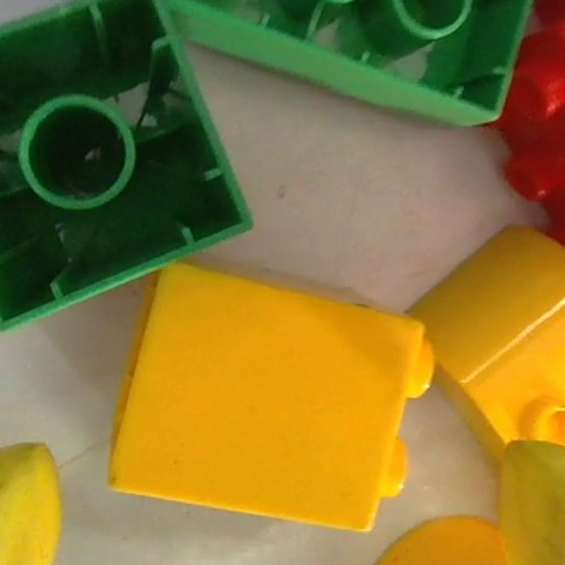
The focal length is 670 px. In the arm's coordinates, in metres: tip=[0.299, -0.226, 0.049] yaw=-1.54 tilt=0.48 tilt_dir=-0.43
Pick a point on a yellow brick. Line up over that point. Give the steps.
Yellow brick: pixel (263, 391)
Where the gripper would land: (278, 477)
Error right in the picture ≈ -0.002 m
Error up in the picture ≈ 0.012 m
Picture right, in the arm's axes = (cos(yaw), sin(yaw)) = (cos(-1.54), sin(-1.54)) = (0.031, -1.000)
Picture up, in the arm's axes = (-sin(yaw), cos(yaw)) = (1.000, 0.031)
Move = error right × picture right + error up × picture up = -0.002 × (0.031, -1.000) + 0.012 × (1.000, 0.031) = (0.012, 0.002) m
Target = tip + move = (0.299, -0.226) + (0.012, 0.002) = (0.311, -0.224) m
Length of the move = √(0.012² + 0.002²) = 0.012 m
Lined up already (within 0.02 m)? 0.012 < 0.02, so yes
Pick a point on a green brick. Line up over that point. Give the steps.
Green brick: pixel (58, 127)
Where the gripper would land: (278, 477)
Error right in the picture ≈ -0.029 m
Error up in the picture ≈ 0.048 m
Picture right, in the arm's axes = (cos(yaw), sin(yaw)) = (cos(-1.54), sin(-1.54)) = (0.031, -1.000)
Picture up, in the arm's axes = (-sin(yaw), cos(yaw)) = (1.000, 0.031)
Move = error right × picture right + error up × picture up = -0.029 × (0.031, -1.000) + 0.048 × (1.000, 0.031) = (0.047, 0.030) m
Target = tip + move = (0.299, -0.226) + (0.047, 0.030) = (0.346, -0.196) m
Length of the move = √(0.047² + 0.030²) = 0.056 m
Lined up already (within 0.02 m)? 0.056 ≥ 0.02, so no
